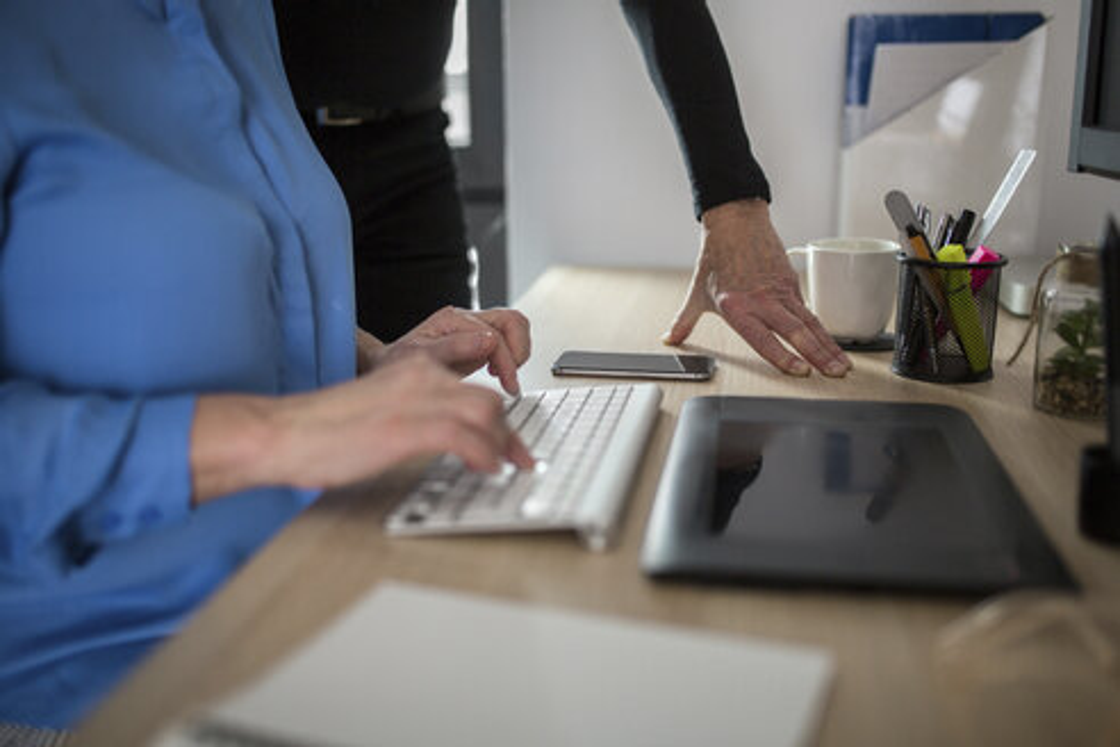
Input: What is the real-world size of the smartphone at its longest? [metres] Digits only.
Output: 0.14
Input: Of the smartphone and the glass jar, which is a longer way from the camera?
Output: smartphone
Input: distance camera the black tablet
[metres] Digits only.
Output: 1.10
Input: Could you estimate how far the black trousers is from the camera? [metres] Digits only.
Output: 1.75
